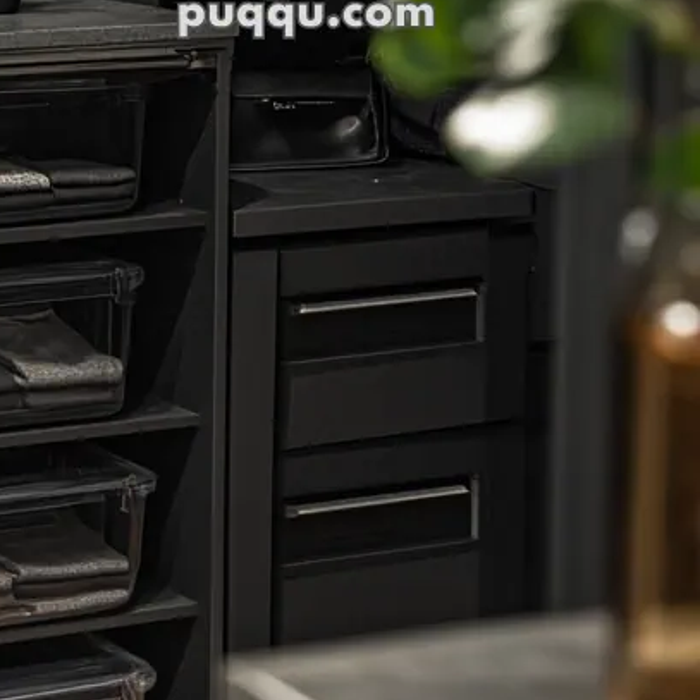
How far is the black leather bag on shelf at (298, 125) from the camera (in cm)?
339.6
